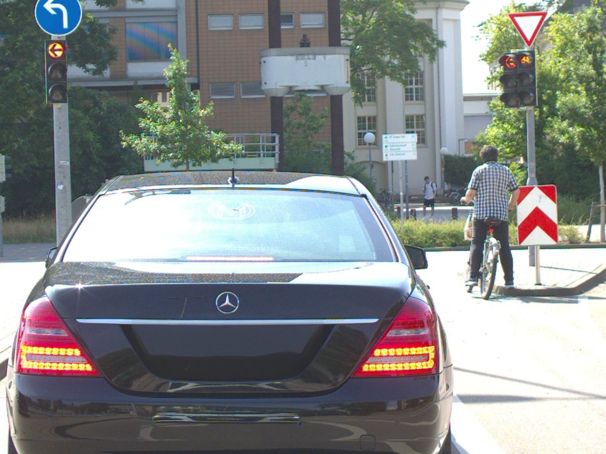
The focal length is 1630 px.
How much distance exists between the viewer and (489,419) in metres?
10.4

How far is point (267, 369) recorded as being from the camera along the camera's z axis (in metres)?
6.02

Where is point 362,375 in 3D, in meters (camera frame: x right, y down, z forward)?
(0.22, 0.55, 6.05)

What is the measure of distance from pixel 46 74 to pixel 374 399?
54566 mm

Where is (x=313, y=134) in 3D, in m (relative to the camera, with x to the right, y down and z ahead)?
(0.47, -3.99, 70.87)

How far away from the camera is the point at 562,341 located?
49.4 ft

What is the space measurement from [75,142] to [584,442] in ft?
171

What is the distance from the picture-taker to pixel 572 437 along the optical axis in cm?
960

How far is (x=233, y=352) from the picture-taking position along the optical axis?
604 cm

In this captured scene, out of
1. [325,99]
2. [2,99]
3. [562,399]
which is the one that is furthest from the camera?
[325,99]

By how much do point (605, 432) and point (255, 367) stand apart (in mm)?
4298

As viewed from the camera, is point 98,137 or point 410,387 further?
point 98,137

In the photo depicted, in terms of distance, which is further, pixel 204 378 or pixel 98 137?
pixel 98 137

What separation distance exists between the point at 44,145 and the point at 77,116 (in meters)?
2.18

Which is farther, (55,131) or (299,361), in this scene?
(55,131)

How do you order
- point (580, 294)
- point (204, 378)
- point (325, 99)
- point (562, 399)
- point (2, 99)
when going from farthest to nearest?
point (325, 99), point (2, 99), point (580, 294), point (562, 399), point (204, 378)

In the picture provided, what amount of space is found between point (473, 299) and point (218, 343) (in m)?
14.3

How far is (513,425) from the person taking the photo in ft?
33.0

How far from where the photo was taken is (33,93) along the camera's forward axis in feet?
195

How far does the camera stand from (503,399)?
36.8 feet

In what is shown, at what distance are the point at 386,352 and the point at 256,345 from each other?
1.60 feet

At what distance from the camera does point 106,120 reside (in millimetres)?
61324

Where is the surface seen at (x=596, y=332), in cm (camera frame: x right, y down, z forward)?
(285, 102, 1592)
